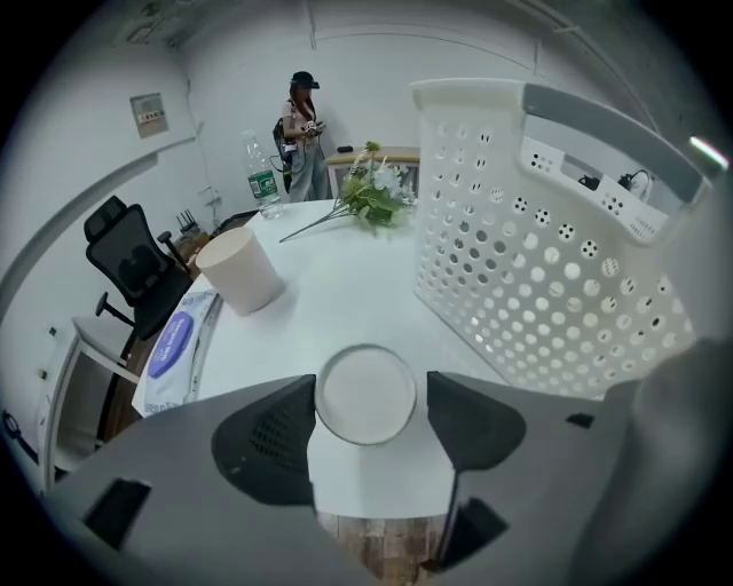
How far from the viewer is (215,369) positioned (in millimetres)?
160

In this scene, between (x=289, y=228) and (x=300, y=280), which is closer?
(x=300, y=280)

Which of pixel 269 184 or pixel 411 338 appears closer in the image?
pixel 411 338

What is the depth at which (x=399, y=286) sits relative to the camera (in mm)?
237

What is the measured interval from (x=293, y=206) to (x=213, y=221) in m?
2.717

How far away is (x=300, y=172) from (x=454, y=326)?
6.197 ft

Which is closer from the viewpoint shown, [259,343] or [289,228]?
[259,343]

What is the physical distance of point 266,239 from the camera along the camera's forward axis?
0.347m

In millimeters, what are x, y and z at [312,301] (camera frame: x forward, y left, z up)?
(227, 78, -13)

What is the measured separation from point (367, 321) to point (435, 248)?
112 mm

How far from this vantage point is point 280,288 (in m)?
0.245

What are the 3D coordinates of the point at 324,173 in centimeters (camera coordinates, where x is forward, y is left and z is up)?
(154.4, 45.9, 121.8)

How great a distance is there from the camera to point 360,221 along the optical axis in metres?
0.371

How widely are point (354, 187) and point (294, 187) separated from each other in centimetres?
167.3

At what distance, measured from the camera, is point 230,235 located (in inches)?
7.33

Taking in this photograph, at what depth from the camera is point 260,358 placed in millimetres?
173

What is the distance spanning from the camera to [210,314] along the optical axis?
205 millimetres

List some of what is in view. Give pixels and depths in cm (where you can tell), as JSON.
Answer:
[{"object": "white cup", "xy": [364, 394]}, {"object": "white table", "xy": [333, 299], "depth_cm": 22.8}]
